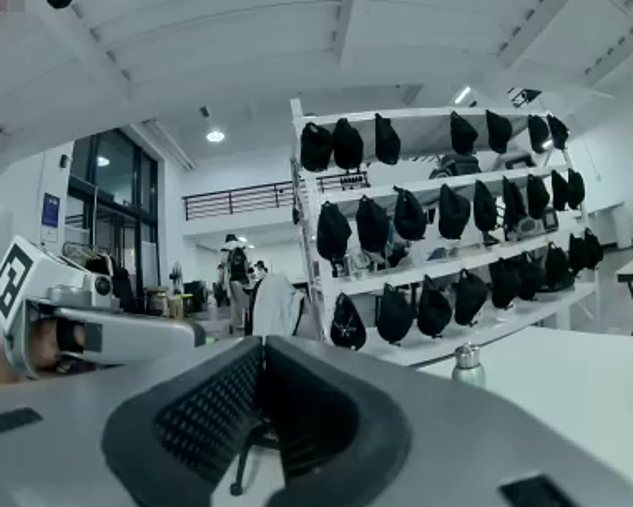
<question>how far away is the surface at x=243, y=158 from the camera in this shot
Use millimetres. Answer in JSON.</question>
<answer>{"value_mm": 5875}</answer>
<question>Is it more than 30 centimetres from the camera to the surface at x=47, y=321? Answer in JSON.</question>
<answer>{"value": false}</answer>
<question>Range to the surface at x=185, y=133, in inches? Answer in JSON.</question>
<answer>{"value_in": 188.4}</answer>
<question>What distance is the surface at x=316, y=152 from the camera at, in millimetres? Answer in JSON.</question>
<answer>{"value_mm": 1079}</answer>
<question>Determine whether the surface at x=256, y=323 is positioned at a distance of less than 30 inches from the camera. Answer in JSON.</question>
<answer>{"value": false}</answer>
